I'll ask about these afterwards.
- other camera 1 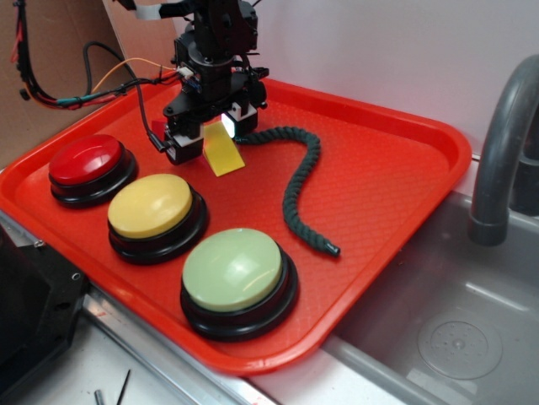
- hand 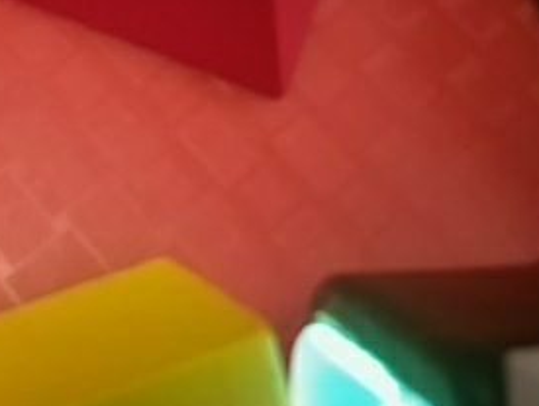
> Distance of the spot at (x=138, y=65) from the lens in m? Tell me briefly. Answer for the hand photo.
Approximately 0.082 meters.
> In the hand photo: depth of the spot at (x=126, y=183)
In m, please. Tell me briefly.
Maybe 0.078 meters.
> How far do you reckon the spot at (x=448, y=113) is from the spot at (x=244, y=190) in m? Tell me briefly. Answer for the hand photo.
Best guess: 0.031 meters.
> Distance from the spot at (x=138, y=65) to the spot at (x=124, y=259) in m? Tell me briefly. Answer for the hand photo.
They're about 0.025 meters apart.
